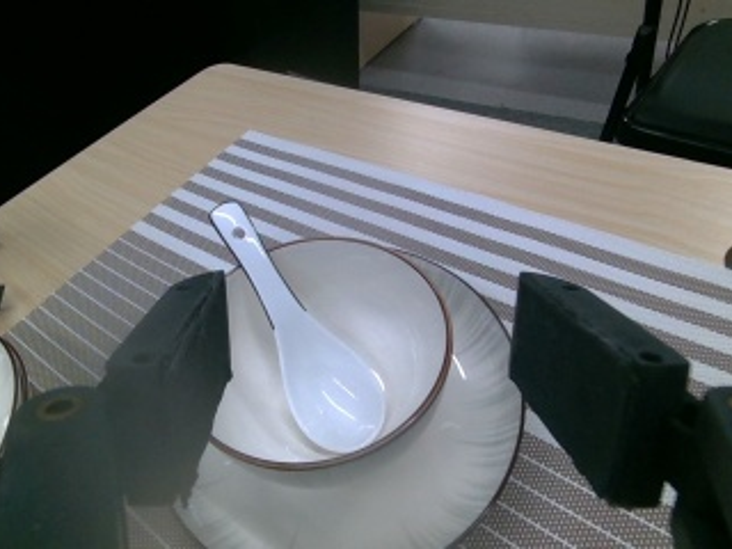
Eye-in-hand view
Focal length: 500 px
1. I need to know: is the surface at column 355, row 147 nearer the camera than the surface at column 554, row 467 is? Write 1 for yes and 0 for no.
0
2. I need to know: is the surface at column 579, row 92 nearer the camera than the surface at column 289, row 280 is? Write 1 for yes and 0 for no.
0
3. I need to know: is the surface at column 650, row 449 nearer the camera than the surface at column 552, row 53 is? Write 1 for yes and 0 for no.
1
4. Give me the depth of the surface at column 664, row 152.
About 804 millimetres.
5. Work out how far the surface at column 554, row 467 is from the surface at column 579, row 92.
About 1641 millimetres.
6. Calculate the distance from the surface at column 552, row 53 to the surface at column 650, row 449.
About 1994 millimetres.
